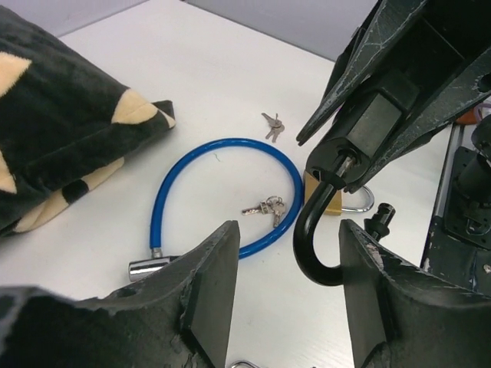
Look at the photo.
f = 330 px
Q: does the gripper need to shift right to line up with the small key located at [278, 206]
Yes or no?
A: No
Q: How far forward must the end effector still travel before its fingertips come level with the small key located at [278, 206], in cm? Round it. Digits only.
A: 17
